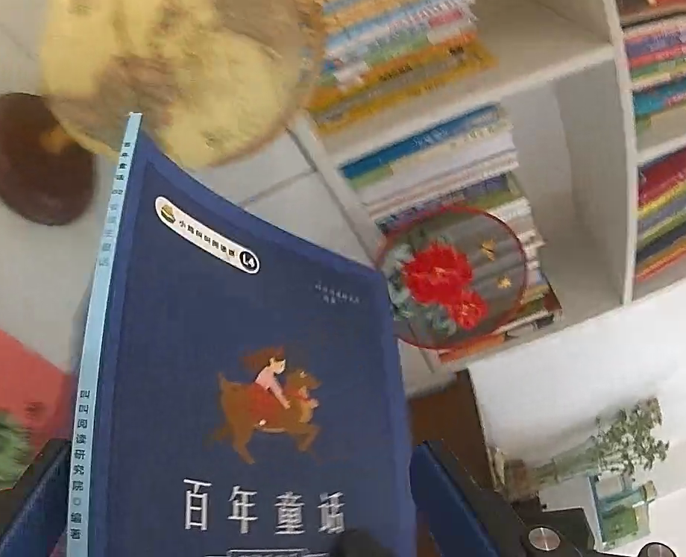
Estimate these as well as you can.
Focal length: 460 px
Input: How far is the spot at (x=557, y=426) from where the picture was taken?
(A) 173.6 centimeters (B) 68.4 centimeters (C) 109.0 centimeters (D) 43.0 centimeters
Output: (C)
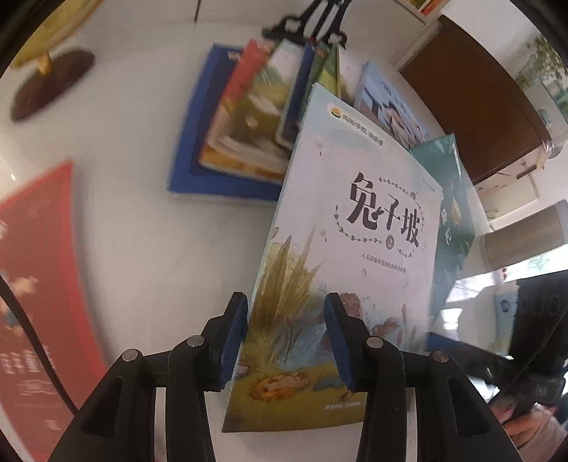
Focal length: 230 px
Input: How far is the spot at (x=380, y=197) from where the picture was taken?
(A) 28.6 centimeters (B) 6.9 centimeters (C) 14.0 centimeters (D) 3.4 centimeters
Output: (C)
